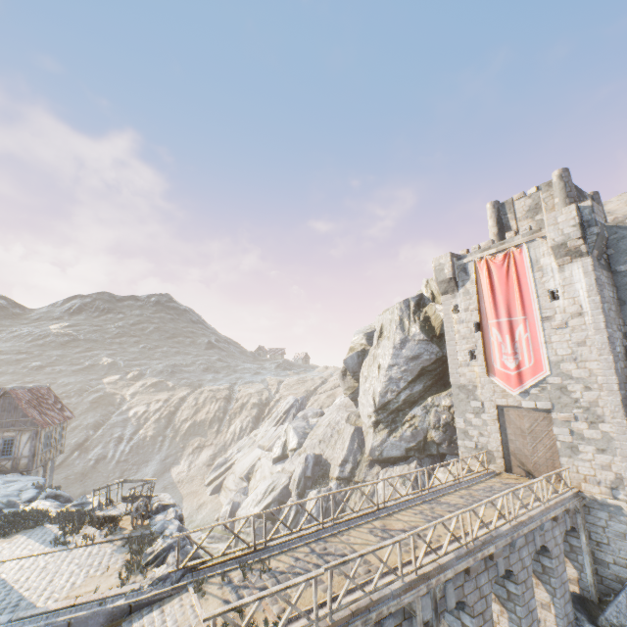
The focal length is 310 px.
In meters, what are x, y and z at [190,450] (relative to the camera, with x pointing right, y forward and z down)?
(-19.33, 49.28, 21.48)

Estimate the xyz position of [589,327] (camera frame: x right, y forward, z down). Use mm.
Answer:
(14226, 16172, 733)

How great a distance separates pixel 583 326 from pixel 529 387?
4.35m

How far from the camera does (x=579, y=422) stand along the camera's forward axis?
1619cm

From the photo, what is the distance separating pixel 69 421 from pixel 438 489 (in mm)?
59802

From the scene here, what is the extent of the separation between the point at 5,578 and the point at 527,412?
24.2m

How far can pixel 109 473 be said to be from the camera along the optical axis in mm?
43125

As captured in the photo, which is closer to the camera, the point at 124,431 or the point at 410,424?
the point at 410,424

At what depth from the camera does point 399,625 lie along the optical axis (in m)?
9.04

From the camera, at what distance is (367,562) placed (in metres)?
10.4

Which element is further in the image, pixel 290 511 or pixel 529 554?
pixel 290 511

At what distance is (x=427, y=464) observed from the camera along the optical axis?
2458cm

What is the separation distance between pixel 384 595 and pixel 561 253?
59.8 feet

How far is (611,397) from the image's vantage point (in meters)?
15.2

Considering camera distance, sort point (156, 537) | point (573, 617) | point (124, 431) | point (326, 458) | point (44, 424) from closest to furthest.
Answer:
point (156, 537)
point (573, 617)
point (44, 424)
point (326, 458)
point (124, 431)

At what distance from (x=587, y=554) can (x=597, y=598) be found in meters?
1.88

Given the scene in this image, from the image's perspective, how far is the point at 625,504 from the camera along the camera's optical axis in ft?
47.2

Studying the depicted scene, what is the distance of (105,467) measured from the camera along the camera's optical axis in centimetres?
4394

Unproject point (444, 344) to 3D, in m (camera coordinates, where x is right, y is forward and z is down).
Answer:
(10.44, 25.03, 2.46)

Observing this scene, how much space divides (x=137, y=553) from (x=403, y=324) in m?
23.3

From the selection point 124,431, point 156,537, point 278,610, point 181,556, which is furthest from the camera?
point 124,431

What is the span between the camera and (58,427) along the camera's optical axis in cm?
2711

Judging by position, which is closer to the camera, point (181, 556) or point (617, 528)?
point (181, 556)
